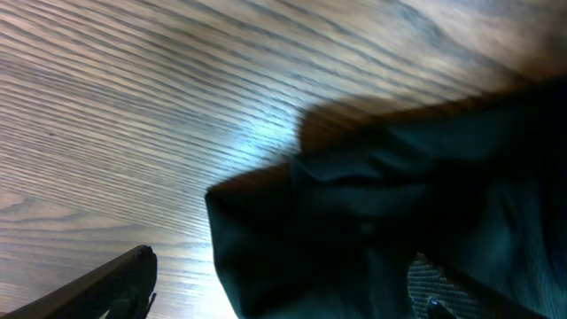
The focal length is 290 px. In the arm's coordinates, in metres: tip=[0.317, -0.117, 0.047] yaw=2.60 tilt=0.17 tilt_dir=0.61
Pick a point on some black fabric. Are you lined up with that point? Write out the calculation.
Black fabric: pixel (441, 187)
Spot straight below the gripper: (290, 168)
Offset right in the image ~ 0.070 m
Offset up in the image ~ -0.001 m
Image right, in the arm's axes = (cos(yaw), sin(yaw)) = (cos(2.60), sin(2.60)) = (-0.857, 0.516)
Image up, in the arm's axes = (-sin(yaw), cos(yaw)) = (-0.516, -0.857)
Move = offset right * image right + offset up * image up = 0.070 * (-0.857, 0.516) + (-0.001) * (-0.516, -0.857) = (-0.059, 0.037) m
Goal = tip + move = (0.317, -0.117) + (-0.059, 0.037) = (0.258, -0.080) m
Distance to move = sqrt((-0.059)**2 + 0.037**2) = 0.070 m
Lined up (within 0.02 m)? 0.070 >= 0.02, so no
